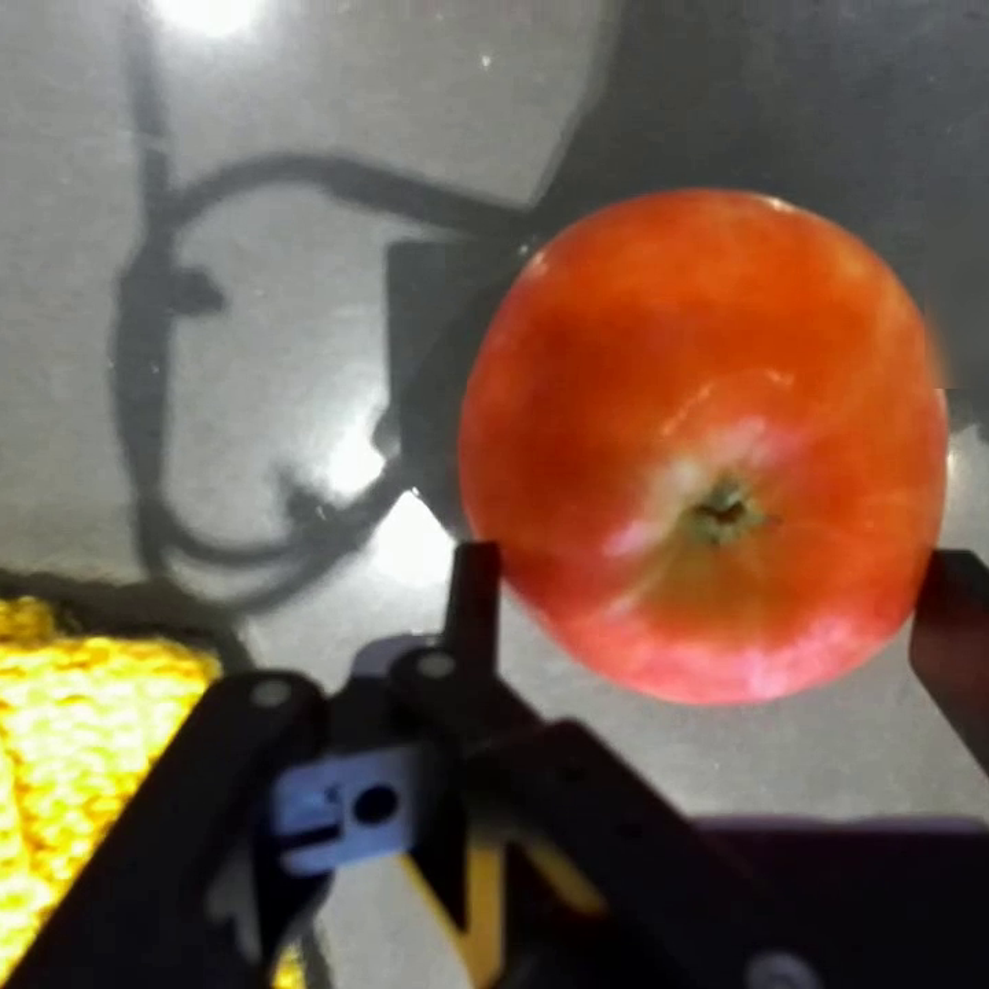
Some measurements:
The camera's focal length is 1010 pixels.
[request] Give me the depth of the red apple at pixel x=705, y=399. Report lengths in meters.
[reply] Approx. 0.138 meters
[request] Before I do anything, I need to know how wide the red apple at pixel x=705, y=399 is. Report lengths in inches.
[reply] Approx. 2.9 inches
